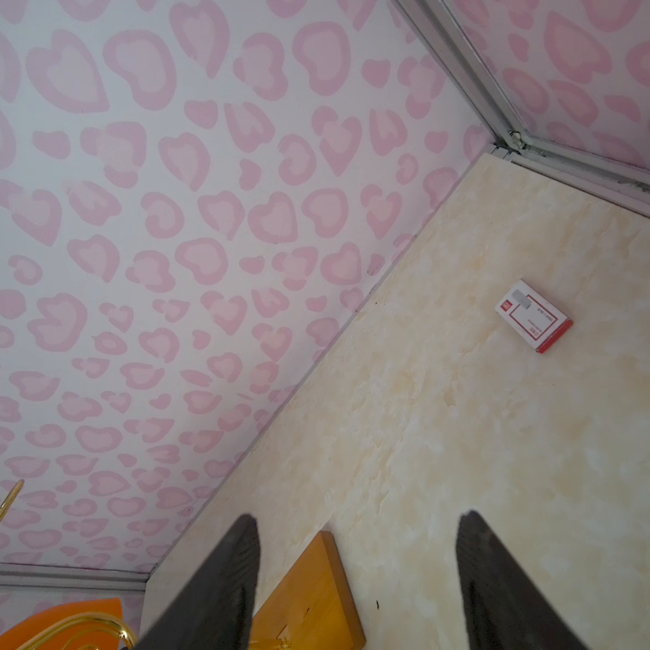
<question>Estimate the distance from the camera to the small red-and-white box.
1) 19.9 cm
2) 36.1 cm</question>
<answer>2</answer>
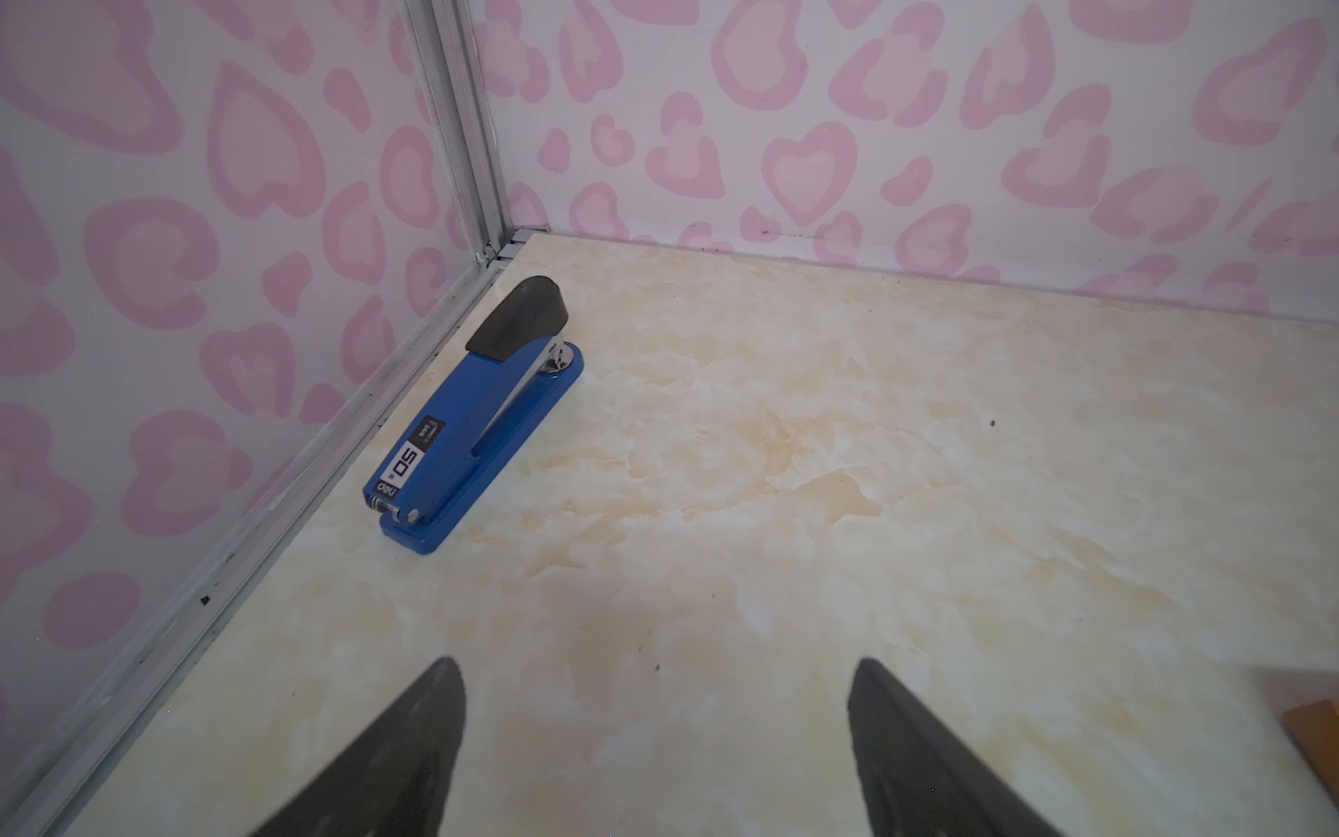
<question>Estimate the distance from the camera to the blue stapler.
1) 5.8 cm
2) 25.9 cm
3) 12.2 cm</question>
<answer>2</answer>
